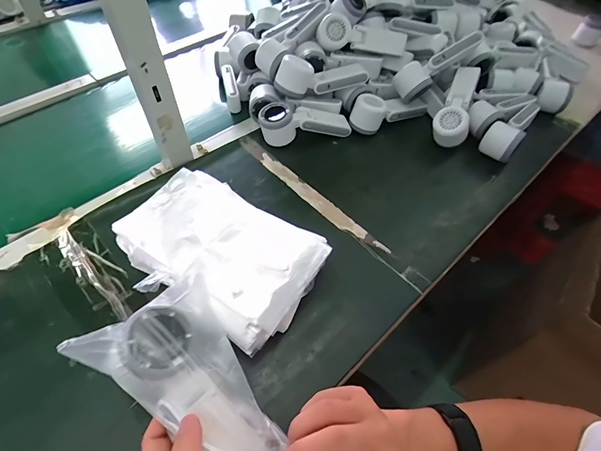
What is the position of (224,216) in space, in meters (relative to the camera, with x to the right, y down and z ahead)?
(-0.099, -0.012, 0.459)

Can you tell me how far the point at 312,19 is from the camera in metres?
0.637

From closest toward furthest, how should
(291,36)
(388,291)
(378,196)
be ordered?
(388,291)
(378,196)
(291,36)

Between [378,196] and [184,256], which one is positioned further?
[378,196]

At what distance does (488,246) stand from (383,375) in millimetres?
601

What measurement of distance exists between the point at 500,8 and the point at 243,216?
33.70 inches

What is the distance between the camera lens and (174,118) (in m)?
0.512

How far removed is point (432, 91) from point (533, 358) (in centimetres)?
62.5

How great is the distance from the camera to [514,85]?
68.5 cm

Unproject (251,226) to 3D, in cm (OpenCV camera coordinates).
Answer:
(-6.3, 0.2, 45.3)

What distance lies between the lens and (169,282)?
413mm

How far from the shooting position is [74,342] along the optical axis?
0.266 meters

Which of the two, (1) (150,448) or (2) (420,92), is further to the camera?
(2) (420,92)

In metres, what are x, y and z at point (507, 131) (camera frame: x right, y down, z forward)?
(0.359, -0.163, 0.608)

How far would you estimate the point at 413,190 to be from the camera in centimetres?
57.8

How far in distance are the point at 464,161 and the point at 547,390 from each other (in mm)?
588

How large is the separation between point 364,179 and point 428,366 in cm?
77.3

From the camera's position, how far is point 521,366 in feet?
2.698

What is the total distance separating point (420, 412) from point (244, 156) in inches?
17.97

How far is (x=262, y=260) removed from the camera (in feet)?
1.411

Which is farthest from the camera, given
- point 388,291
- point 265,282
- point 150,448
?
point 388,291

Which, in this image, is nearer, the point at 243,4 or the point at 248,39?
the point at 248,39

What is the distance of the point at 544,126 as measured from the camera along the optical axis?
27.93 inches
